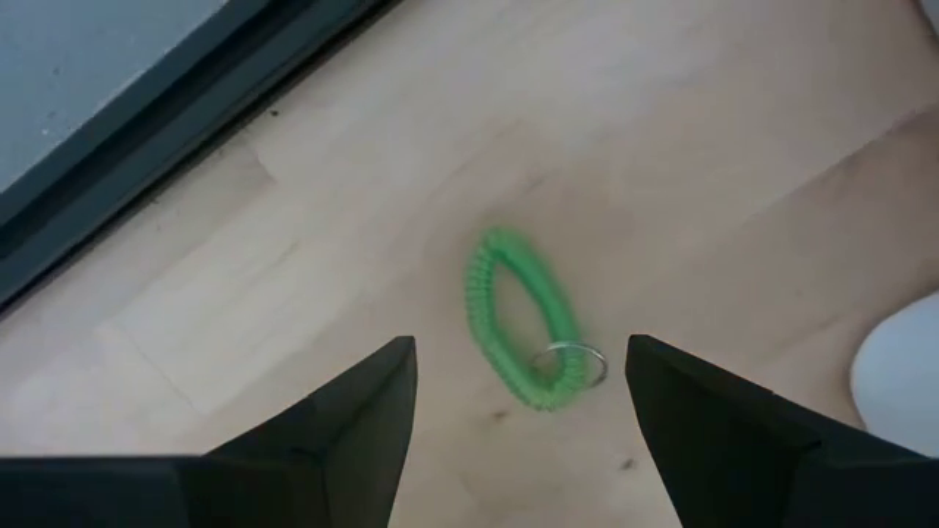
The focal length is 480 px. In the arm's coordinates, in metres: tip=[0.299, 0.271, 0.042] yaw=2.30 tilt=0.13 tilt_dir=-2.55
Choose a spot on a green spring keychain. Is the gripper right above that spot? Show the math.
Green spring keychain: at (546, 390)
Going straight down, the gripper lands at: (505, 308)
Offset right in the picture ≈ 0.013 m
Offset up in the picture ≈ -0.026 m
Picture right, in the arm's axes = (cos(yaw), sin(yaw)) = (cos(2.30), sin(2.30)) = (-0.666, 0.746)
Picture up, in the arm's axes = (-sin(yaw), cos(yaw)) = (-0.746, -0.666)
Move = offset right × picture right + offset up × picture up = 0.013 × (-0.666, 0.746) + (-0.026) × (-0.746, -0.666) = (0.011, 0.027) m
Target = tip + move = (0.299, 0.271) + (0.011, 0.027) = (0.310, 0.298) m
Length of the move = √(0.011² + 0.027²) = 0.029 m
Lined up (within 0.02 m)? 0.029 ≥ 0.02, so no
